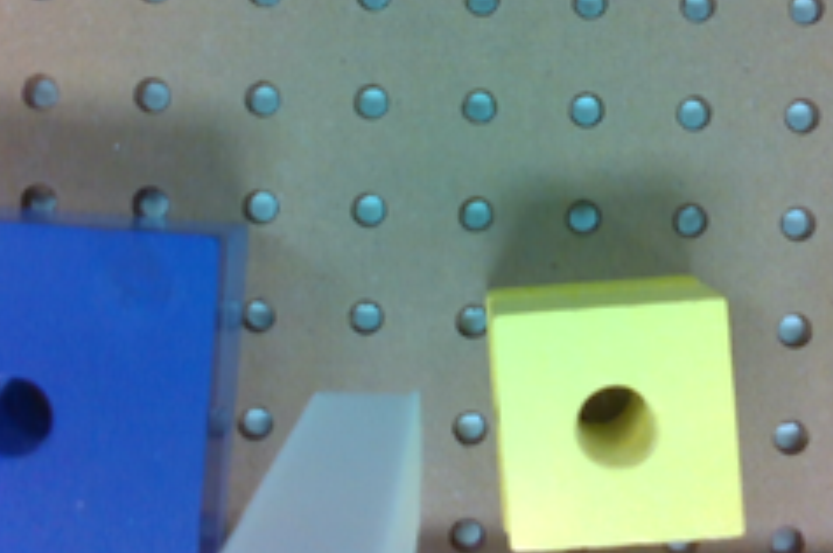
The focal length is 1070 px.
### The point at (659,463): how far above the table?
It's 31 mm up.

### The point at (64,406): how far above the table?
It's 30 mm up.

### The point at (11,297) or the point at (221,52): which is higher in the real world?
The point at (11,297) is higher.

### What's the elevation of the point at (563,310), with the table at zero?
Its height is 30 mm.

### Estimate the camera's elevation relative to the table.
It's 252 mm up.

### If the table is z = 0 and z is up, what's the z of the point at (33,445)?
It's 25 mm up.

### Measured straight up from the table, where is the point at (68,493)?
It's 30 mm up.

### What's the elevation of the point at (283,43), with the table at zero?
Its height is 0 mm.

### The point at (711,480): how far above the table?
It's 31 mm up.

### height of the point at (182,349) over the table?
It's 30 mm up.

